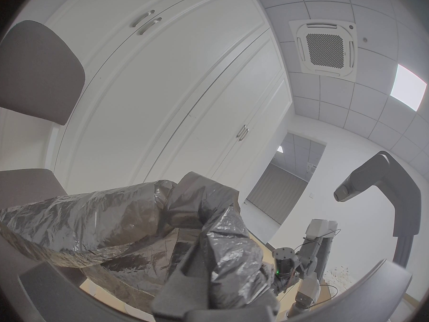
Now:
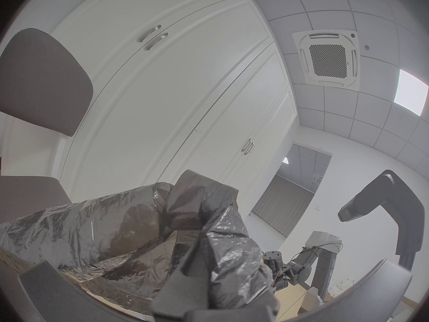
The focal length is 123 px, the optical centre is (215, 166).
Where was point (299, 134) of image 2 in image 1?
[294, 122]
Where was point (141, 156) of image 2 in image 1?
[134, 142]
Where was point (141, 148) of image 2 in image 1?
[134, 134]
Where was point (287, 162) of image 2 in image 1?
[281, 151]
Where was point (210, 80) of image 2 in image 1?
[204, 64]
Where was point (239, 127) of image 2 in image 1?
[234, 113]
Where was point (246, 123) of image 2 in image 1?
[241, 108]
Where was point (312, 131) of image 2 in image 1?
[307, 120]
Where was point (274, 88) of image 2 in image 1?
[270, 75]
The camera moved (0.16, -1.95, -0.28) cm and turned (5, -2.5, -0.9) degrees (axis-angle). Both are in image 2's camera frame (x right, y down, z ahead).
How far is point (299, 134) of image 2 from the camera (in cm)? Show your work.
In image 1: (294, 122)
Lens distortion: too large to triangulate
Depth ≈ 259.2 cm
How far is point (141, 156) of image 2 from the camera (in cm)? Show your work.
In image 1: (134, 142)
Lens distortion: too large to triangulate
Depth ≈ 47.5 cm
